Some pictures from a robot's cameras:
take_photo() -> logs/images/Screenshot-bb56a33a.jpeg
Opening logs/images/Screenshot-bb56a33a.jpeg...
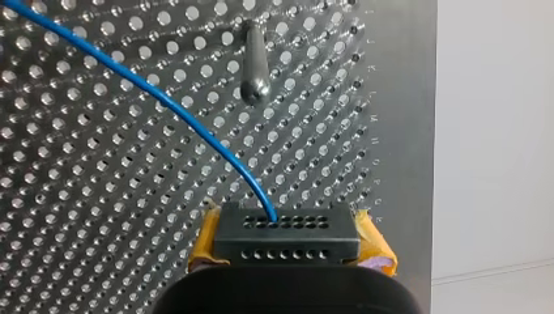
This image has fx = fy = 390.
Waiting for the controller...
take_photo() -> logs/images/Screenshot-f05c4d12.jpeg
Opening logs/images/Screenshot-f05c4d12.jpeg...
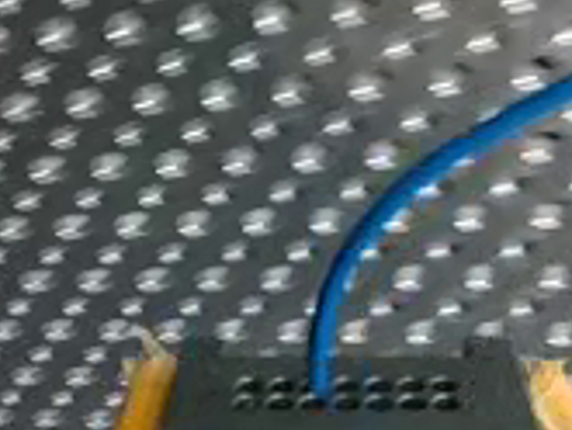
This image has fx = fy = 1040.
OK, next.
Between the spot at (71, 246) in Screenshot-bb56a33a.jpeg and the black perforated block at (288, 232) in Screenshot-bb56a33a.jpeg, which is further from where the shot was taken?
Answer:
It would be the spot at (71, 246) in Screenshot-bb56a33a.jpeg.
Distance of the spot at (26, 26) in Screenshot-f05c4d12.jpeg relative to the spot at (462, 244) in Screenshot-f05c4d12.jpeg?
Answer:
Approximately 128 mm.
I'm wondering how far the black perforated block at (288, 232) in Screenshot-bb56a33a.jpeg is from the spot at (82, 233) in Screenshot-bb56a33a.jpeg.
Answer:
I get 301 mm.
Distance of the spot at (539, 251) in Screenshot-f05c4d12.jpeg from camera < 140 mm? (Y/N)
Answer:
N
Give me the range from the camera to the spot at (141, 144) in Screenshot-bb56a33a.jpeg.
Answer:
That's 315 mm.
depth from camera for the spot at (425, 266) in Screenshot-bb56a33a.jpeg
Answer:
I'd estimate 391 mm.
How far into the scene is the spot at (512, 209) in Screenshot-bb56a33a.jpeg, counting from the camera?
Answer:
Around 1172 mm.
